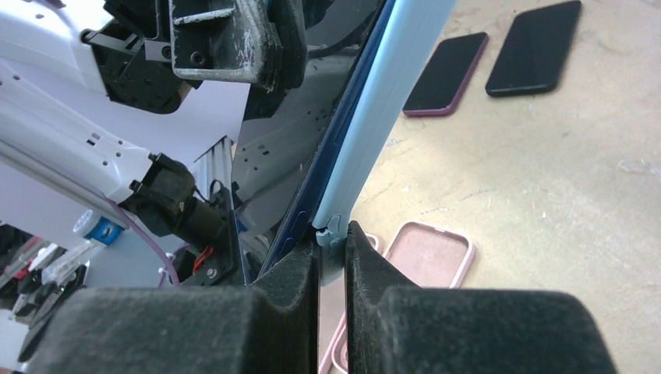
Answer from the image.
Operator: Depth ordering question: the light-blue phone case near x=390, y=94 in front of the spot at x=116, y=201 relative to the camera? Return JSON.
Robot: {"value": true}
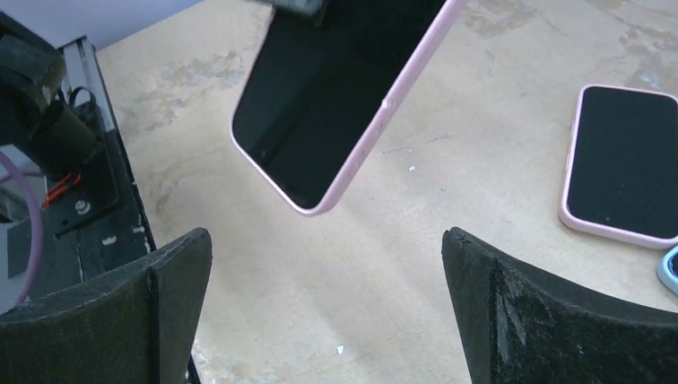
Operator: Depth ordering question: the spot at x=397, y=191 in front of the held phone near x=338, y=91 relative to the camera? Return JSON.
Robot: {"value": false}
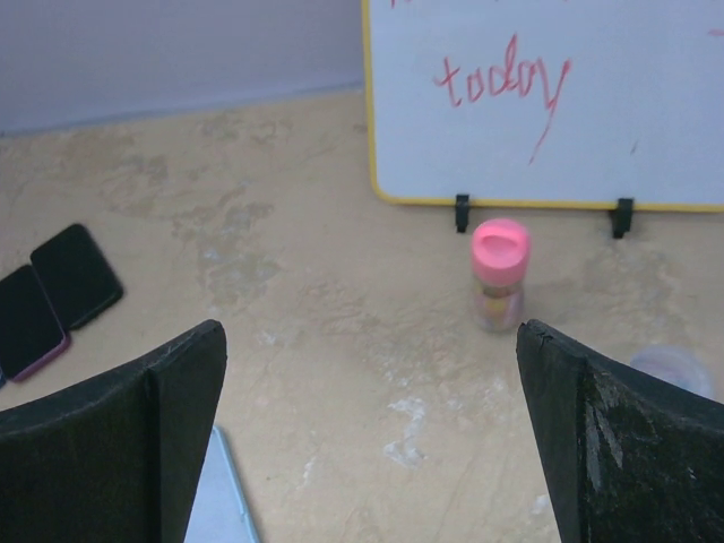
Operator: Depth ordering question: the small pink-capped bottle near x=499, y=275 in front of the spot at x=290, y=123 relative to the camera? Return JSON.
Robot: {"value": true}
